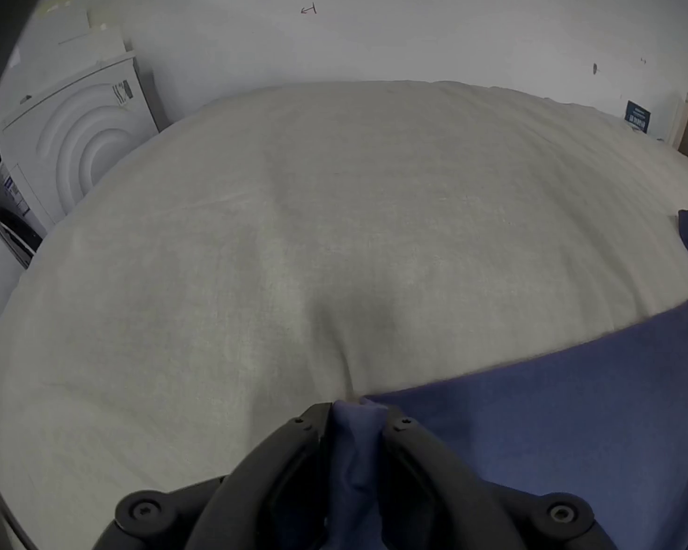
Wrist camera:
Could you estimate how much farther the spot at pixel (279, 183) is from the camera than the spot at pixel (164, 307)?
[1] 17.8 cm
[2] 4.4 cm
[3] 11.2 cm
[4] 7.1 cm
[4] 7.1 cm
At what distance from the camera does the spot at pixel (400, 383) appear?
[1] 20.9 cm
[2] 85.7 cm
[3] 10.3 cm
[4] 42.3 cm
[3] 10.3 cm
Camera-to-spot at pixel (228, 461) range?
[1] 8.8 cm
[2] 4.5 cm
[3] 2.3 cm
[1] 8.8 cm
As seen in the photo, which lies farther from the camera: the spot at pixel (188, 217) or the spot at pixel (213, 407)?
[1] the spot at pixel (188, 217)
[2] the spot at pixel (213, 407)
[1] the spot at pixel (188, 217)
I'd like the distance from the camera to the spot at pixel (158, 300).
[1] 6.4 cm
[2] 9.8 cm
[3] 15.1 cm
[3] 15.1 cm
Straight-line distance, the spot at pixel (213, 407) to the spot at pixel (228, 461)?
2.7 cm.
